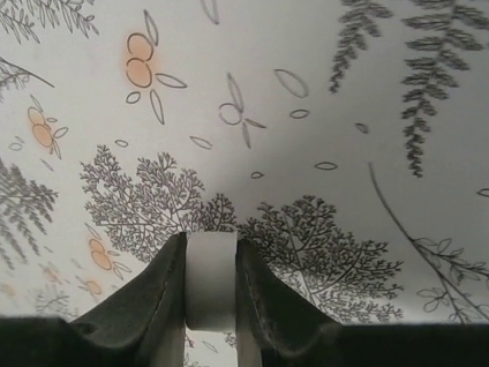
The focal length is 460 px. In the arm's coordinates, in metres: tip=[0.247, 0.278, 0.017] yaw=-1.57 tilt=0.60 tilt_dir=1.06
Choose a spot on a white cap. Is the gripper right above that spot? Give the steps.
White cap: at (212, 283)
Spot straight below the gripper: (219, 237)
Offset right in the picture ≈ 0.011 m
Offset up in the picture ≈ 0.004 m
Picture right, in the arm's axes = (cos(yaw), sin(yaw)) = (cos(-1.57), sin(-1.57)) = (0.001, -1.000)
Picture up, in the arm's axes = (-sin(yaw), cos(yaw)) = (1.000, 0.001)
Move = offset right × picture right + offset up × picture up = 0.011 × (0.001, -1.000) + 0.004 × (1.000, 0.001) = (0.004, -0.011) m
New position = tip + move = (0.247, 0.278) + (0.004, -0.011) = (0.251, 0.267) m
Distance to move = √(0.004² + (-0.011)²) = 0.012 m
Lined up (within 0.02 m)? 0.012 < 0.02, so yes
